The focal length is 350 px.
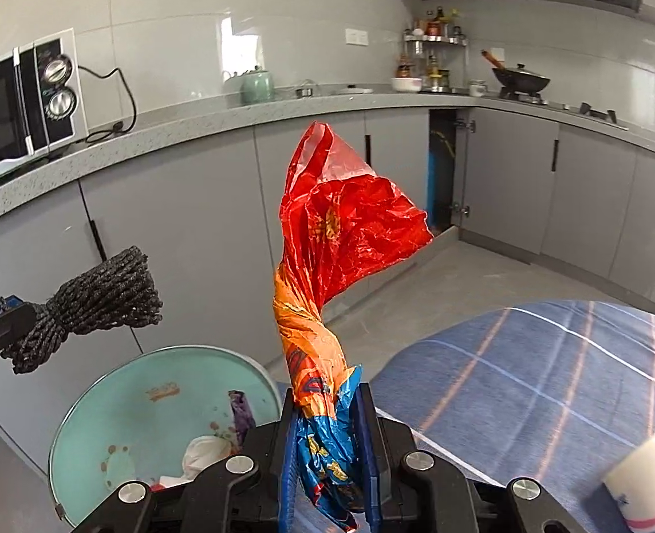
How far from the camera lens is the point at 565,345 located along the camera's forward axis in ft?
0.892

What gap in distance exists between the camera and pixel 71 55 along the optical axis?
1.580ft

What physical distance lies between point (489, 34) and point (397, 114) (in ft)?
4.412

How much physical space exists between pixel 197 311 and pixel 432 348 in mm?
640

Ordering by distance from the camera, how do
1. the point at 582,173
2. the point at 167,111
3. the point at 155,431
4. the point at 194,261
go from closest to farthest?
1. the point at 155,431
2. the point at 194,261
3. the point at 167,111
4. the point at 582,173

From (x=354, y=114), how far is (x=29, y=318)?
96.8 cm

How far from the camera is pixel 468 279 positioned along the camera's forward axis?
60.07 inches

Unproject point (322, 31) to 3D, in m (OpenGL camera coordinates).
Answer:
(-0.018, 1.148, -1.442)

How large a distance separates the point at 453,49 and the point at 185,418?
2421mm

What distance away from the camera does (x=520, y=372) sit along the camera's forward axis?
253 millimetres

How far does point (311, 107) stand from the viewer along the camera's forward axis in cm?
81.9

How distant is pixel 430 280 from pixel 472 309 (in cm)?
25.4

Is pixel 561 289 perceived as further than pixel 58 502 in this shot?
Yes

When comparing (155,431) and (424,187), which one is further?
(424,187)

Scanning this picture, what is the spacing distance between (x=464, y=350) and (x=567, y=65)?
2.119 metres

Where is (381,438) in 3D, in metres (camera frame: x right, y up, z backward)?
(0.014, -0.043, -0.082)

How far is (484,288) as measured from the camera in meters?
1.459

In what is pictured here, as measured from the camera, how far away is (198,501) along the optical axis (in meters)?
0.056

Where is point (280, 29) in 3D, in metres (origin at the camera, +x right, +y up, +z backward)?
(-0.196, 1.050, -1.293)

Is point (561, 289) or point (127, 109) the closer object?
point (127, 109)

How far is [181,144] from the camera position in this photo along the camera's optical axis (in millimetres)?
637

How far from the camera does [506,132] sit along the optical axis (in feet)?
4.691

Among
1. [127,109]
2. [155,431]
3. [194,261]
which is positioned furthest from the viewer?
[127,109]
